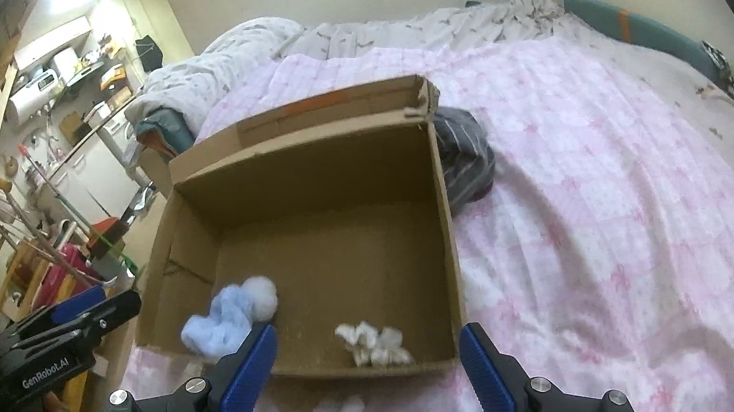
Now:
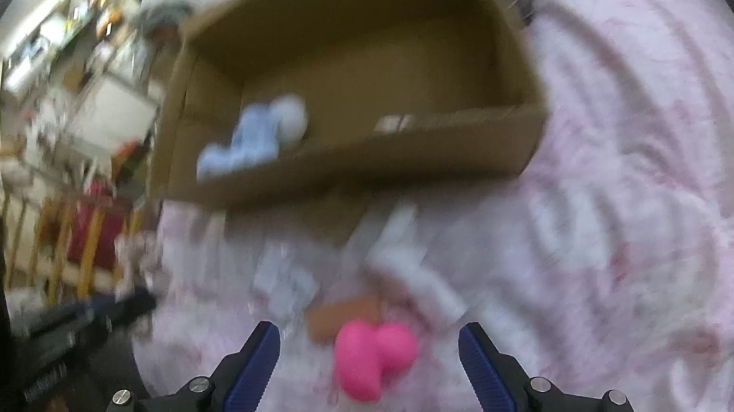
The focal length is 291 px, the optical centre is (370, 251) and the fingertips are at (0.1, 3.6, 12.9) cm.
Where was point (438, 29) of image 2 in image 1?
[399, 213]
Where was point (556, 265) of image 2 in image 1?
out of view
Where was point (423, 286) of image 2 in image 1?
out of view
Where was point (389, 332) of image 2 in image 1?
out of view
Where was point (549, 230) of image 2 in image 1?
out of view
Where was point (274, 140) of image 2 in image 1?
[249, 319]
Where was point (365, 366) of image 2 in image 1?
out of view
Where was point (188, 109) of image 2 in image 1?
[172, 260]
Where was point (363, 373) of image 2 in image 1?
out of view
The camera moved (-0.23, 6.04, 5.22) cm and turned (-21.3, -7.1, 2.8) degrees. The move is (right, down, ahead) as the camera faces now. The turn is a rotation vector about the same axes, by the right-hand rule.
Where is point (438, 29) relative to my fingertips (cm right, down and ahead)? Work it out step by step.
Same point in image 1: (399, 213)
Lens distortion: too large to triangulate
Estimated depth ≈ 20.6 cm
Right of the camera ≈ 6.3 cm
Down from the camera ≈ -20.7 cm
From the fingertips = (right, down, depth) − fingertips = (6.3, -20.7, 20.6) − (0.1, 3.6, 12.9) = (6.2, -24.3, 7.7) cm
Between the fingers? no
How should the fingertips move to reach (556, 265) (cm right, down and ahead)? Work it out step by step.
Same point in image 1: out of view, so can't triangulate
Estimated depth ≈ 13.6 cm
Right of the camera ≈ 10.3 cm
Down from the camera ≈ 0.8 cm
From the fingertips = (right, down, depth) − fingertips = (10.3, 0.8, 13.6) − (0.1, 3.6, 12.9) = (10.2, -2.8, 0.7) cm
Between the fingers? no
